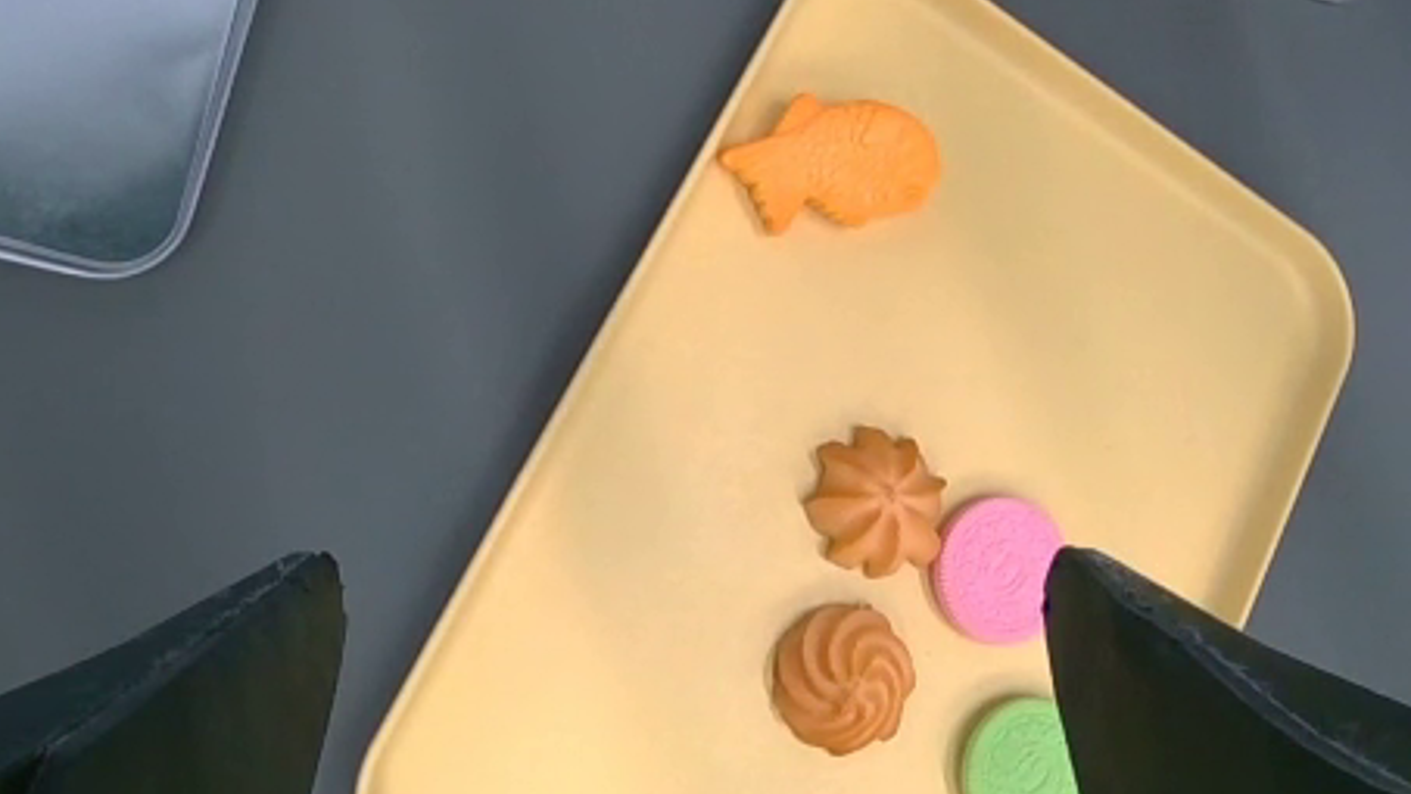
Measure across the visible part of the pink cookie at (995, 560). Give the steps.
True size ≈ 4.2 cm
Edges: (978, 640), (1009, 500)
Size in pixels = sqrt((1009 - 978)^2 + (640 - 500)^2) = 143 px
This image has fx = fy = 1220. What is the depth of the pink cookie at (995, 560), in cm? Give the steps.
Distance from the camera = focal length * true size / size in pixels = 1220 * 4.2 / 143 = 35.8 cm
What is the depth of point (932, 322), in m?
0.367
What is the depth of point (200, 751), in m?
0.108
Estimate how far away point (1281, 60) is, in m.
0.413
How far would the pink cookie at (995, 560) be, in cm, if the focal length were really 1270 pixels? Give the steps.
Distance from the camera = focal length * true size / size in pixels = 1270 * 4.2 / 143 = 37.3 cm
